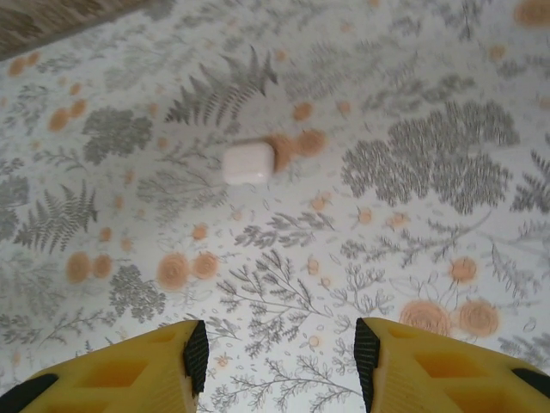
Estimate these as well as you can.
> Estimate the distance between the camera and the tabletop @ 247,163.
35.1 centimeters
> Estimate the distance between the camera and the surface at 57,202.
46.8 centimeters
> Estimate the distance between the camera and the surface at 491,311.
26.6 centimeters
